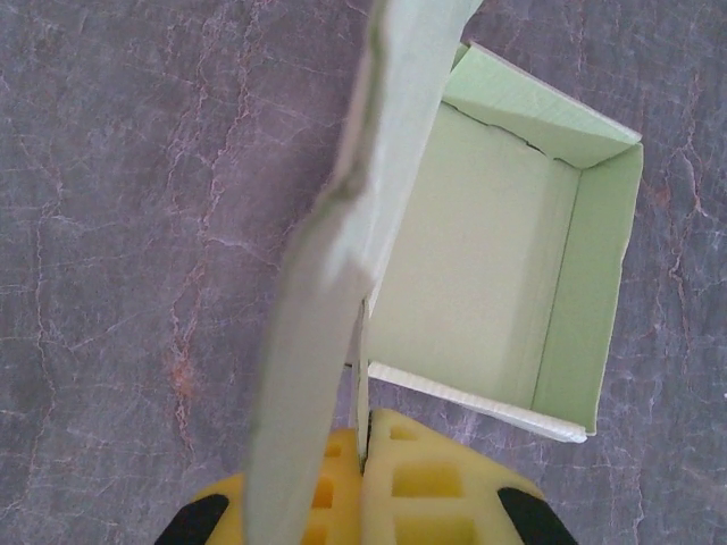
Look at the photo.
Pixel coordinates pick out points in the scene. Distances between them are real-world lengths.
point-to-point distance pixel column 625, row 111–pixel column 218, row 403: 11.0 inches
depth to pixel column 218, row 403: 7.7 inches
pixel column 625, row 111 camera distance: 10.5 inches
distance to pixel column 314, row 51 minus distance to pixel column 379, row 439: 5.5 inches
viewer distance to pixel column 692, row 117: 11.0 inches
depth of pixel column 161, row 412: 7.4 inches
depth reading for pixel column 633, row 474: 9.7 inches
